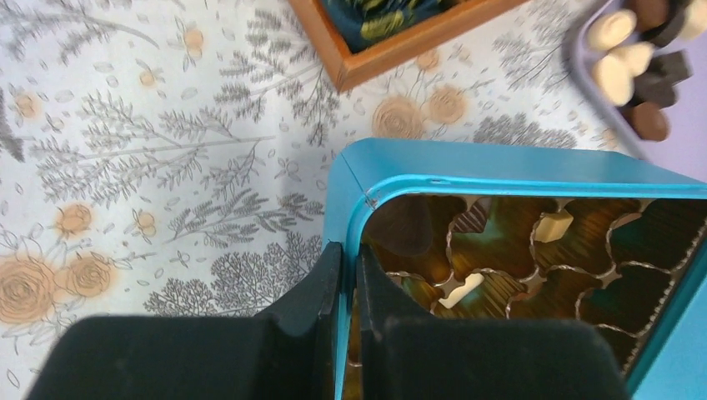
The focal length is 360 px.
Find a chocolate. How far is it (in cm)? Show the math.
Position in the image: (646, 118)
Endpoints: (635, 131), (663, 113)
Span in the image = √((663 - 635)² + (131 - 113)²) = 33 px
Real span ≈ 2.6 cm
Distance from the camera = focal length · real span / span in the image = 360 · 2.6 / 33 = 28.4 cm
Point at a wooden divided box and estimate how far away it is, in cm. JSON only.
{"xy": [352, 68], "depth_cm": 21.6}
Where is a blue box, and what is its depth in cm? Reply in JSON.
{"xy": [383, 168], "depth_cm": 13.7}
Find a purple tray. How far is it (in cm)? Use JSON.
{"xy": [679, 153], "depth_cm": 29.7}
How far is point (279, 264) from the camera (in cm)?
25.4
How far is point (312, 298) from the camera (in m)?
0.086
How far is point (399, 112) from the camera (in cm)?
26.7
